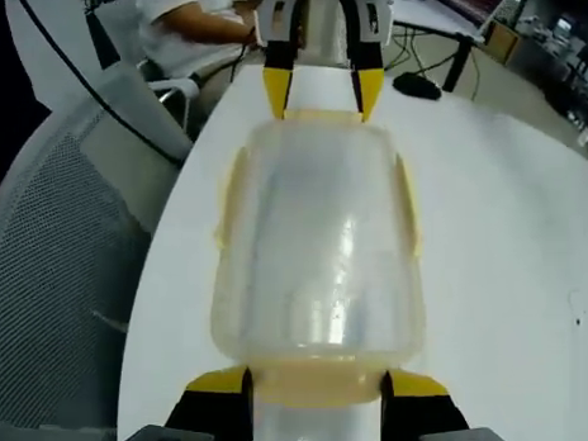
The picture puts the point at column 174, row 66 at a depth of 0.706 meters.
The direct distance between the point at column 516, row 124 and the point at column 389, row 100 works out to 0.352 meters.
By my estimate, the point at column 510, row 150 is 0.381 meters from the camera.
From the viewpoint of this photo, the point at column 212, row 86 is 0.669 meters away.
